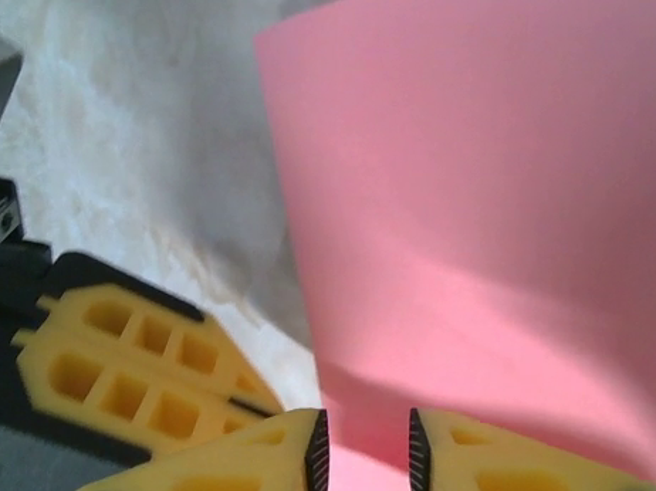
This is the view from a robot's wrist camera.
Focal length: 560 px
the sheet near column 496, row 190 z distance from camera = 0.110 metres
the spot at column 267, row 239 z distance from camera = 0.176 metres
the spot at column 87, row 467 z distance from camera = 0.115 metres
the spot at column 330, row 273 z distance from camera = 0.156 metres
